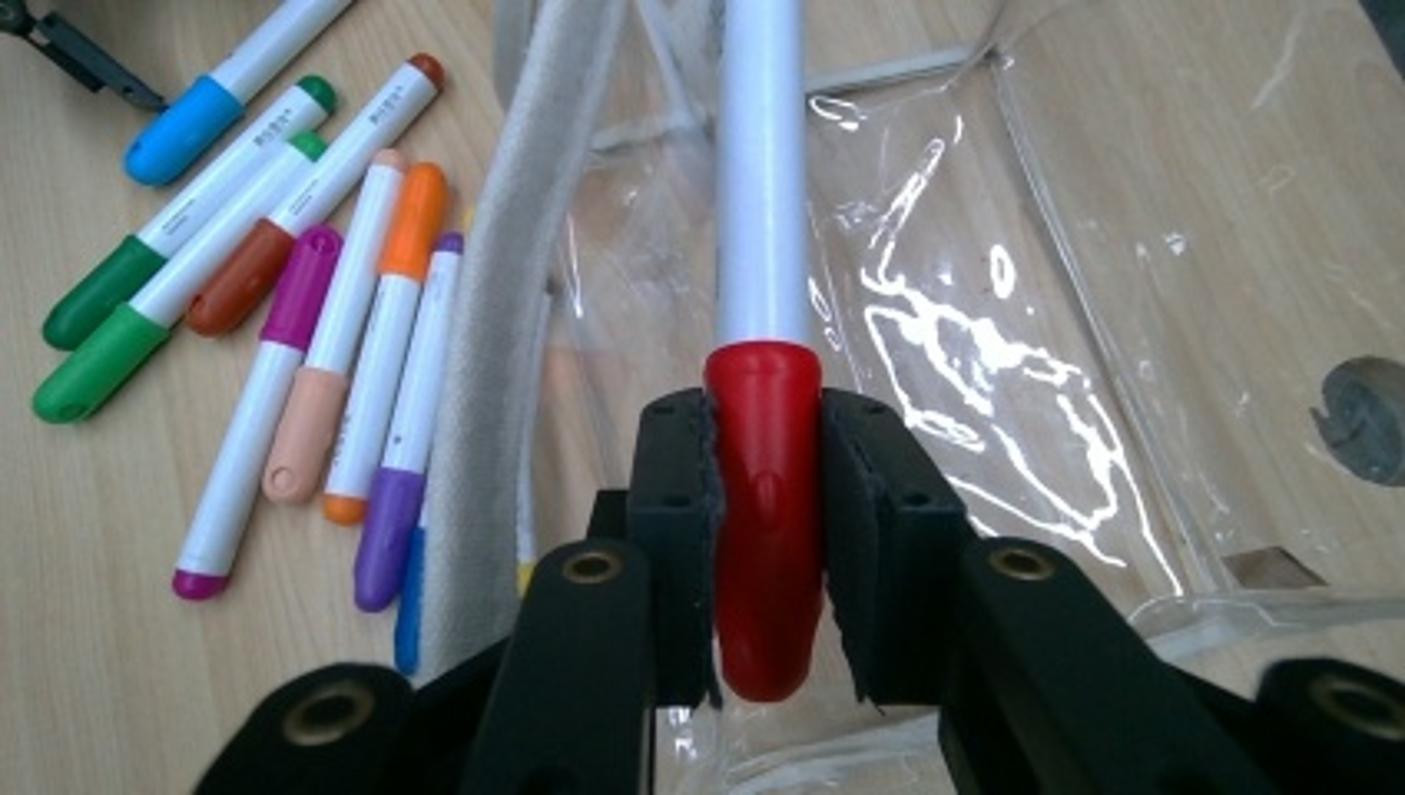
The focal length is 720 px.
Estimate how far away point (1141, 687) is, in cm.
5.5
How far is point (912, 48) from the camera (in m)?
0.30
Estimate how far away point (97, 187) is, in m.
0.28
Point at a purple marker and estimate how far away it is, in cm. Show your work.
Position in the image: (230, 488)
Edge pixels: (192, 597), (325, 226)
Apparent span = √((325 - 192)² + (597 - 226)²) = 394 px
True span ≈ 13.5 cm
Depth = focal length · true span / apparent span = 720 · 13.5 / 394 = 24.7 cm
